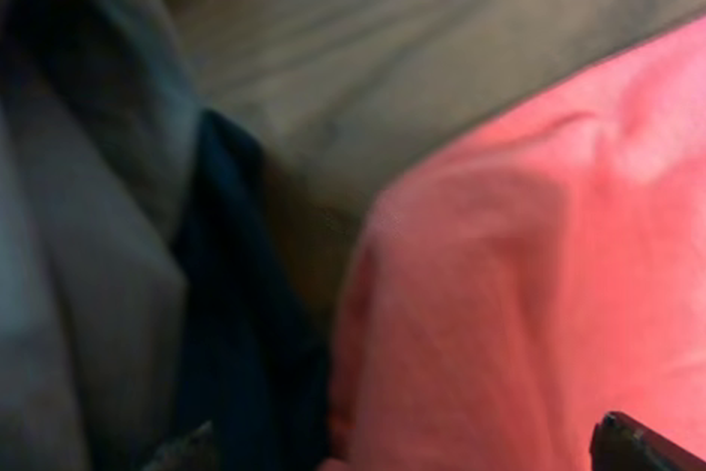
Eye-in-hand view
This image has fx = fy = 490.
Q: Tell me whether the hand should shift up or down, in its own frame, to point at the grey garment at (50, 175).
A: up
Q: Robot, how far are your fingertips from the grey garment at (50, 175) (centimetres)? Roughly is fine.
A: 8
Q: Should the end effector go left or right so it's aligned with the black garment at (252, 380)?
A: left
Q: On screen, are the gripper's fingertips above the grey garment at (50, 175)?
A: no
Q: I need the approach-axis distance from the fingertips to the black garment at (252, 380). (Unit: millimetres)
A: 24
